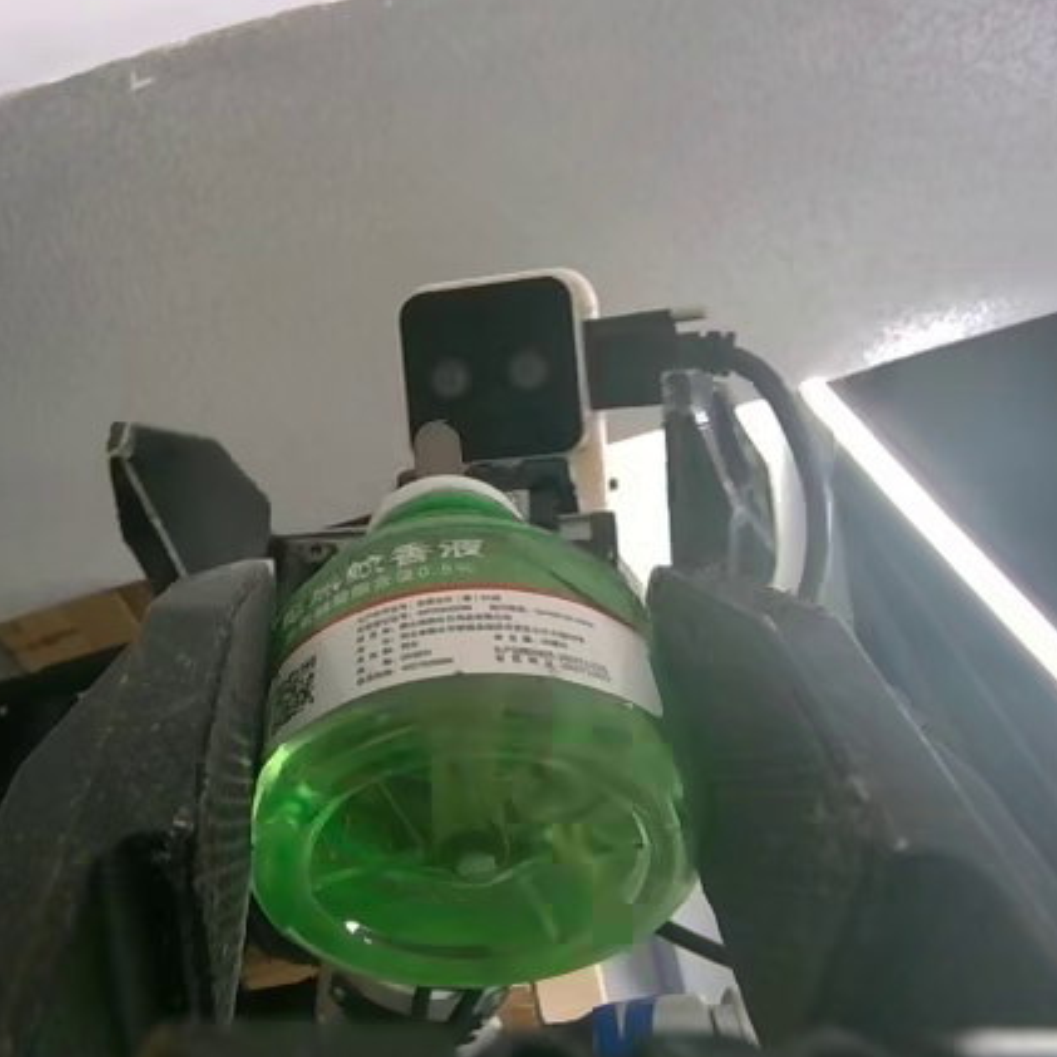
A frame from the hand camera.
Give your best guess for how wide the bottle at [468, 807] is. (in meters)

Close to 0.035 m.

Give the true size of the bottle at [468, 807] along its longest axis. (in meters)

Best guess, 0.061 m.

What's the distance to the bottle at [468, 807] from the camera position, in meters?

0.088 m or so.

